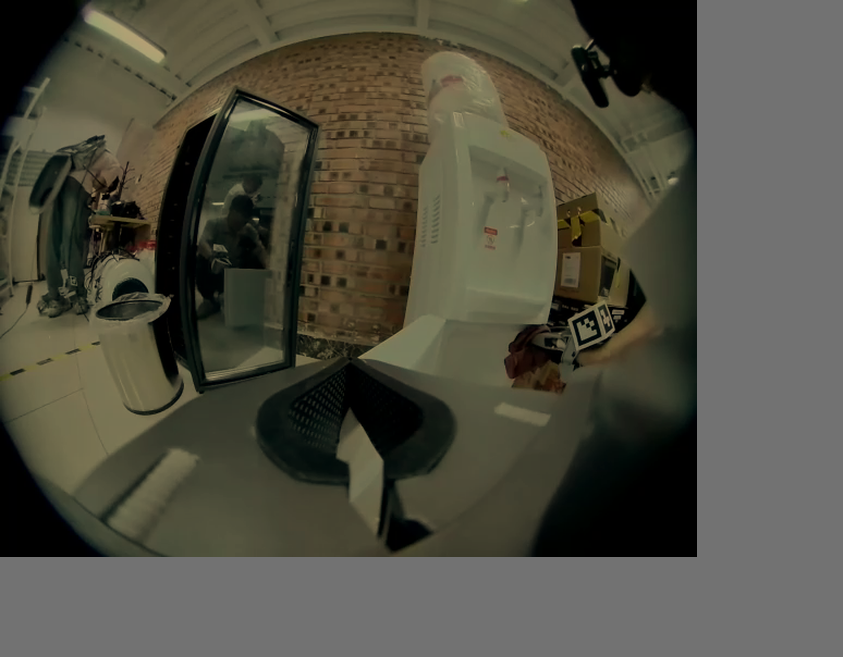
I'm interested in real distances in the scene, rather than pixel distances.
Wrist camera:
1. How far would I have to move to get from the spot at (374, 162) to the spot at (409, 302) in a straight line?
Roughly 62.2 centimetres in a straight line.
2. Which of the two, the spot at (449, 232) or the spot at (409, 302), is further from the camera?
The spot at (409, 302) sits farther back.
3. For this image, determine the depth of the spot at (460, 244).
Close to 25.0 centimetres.
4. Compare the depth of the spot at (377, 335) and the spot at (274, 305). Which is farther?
Farther: the spot at (377, 335)
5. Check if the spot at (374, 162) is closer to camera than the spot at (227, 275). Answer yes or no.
no
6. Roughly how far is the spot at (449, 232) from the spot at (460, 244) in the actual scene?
Close to 3.7 centimetres.
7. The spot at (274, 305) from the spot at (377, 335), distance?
They're about 45.7 centimetres apart.
